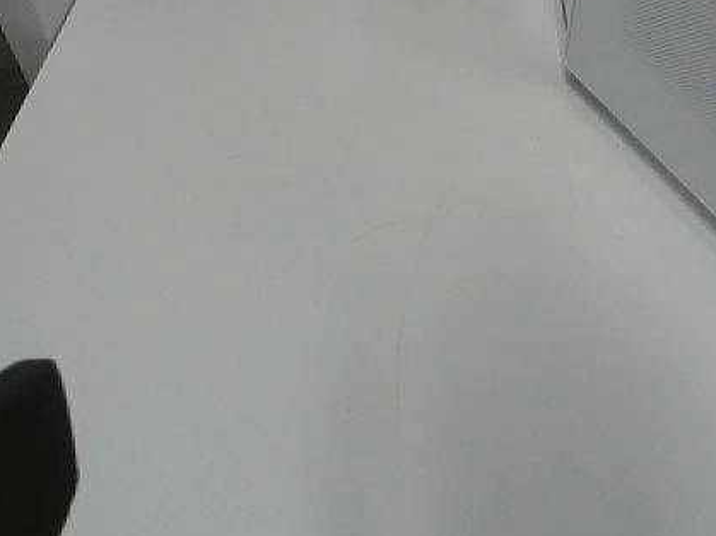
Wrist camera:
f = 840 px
Query: which is nearer, pixel [434, 403] or the counter at [287, 238]
Result: Pixel [434, 403].
Query: whats closer to the camera pixel [460, 183] or pixel [105, 65]
Result: Pixel [460, 183] is the nearer one.
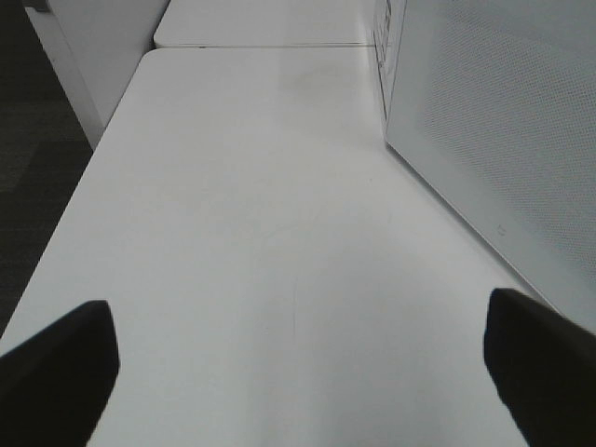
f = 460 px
Query: which is nearer, pixel [276, 74] or the tabletop at [280, 234]
Result: The tabletop at [280, 234].
Query: whats closer to the camera pixel [166, 36] or pixel [428, 316]
Result: Pixel [428, 316] is the nearer one.
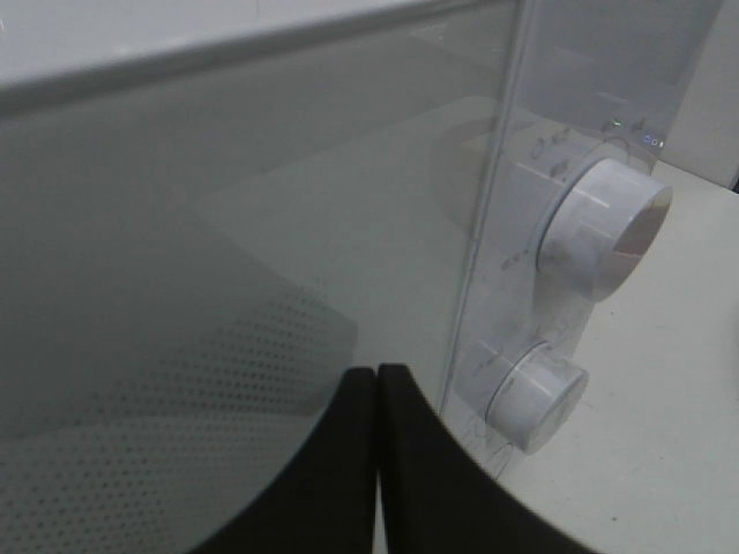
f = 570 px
Query: which is nearer, pixel [265, 272] or pixel [400, 502]
Result: Pixel [400, 502].
Query: whats closer to the camera the door at [230, 230] or pixel [594, 510]
Result: The door at [230, 230] is the nearer one.
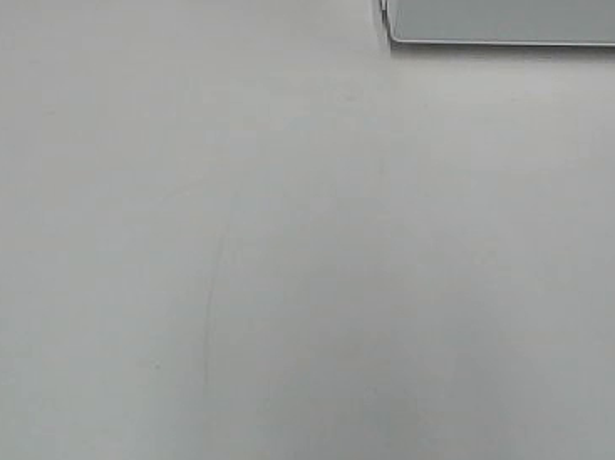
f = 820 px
Query: which is nearer, pixel [612, 119] or pixel [25, 383]
Result: Pixel [25, 383].
Query: whats closer to the camera pixel [104, 419] or the bare white table at [191, 186]
Result: Pixel [104, 419] is the nearer one.
